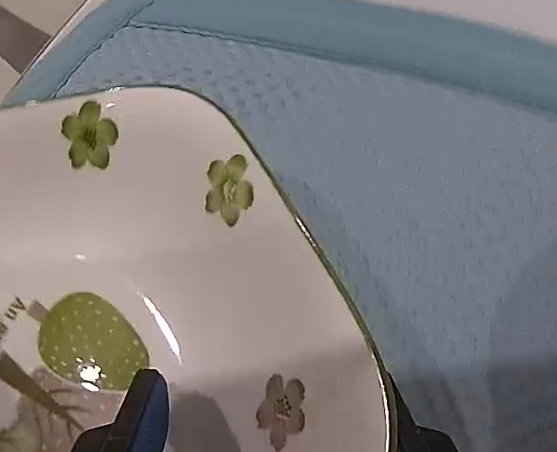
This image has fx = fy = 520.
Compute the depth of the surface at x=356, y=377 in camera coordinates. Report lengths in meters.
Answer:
0.102 m
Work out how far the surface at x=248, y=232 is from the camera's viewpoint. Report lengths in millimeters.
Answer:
129 mm
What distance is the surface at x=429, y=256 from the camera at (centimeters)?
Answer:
13.8 cm
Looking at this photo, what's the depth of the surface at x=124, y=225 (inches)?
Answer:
5.8 in
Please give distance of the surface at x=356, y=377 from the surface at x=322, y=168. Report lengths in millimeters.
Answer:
73 mm
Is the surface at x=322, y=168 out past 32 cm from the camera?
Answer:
no
